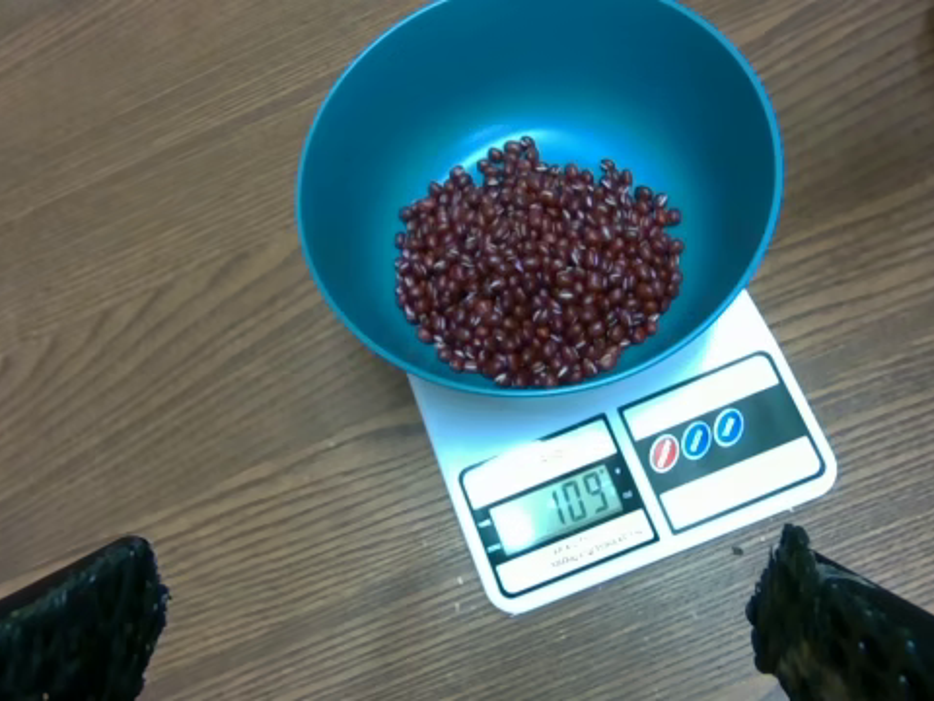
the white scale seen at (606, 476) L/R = right
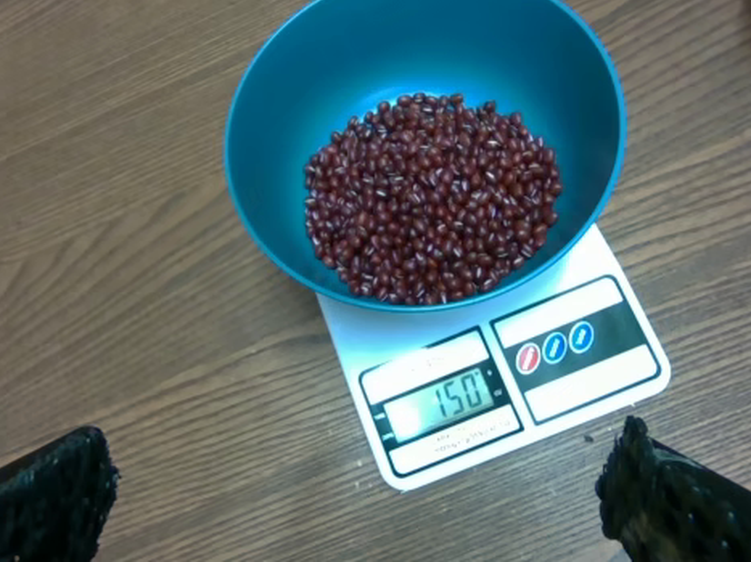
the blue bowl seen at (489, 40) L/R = right
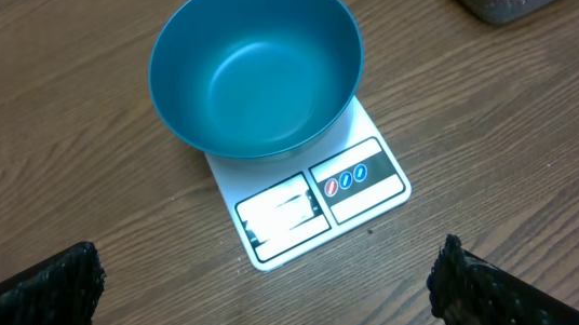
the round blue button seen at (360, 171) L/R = right
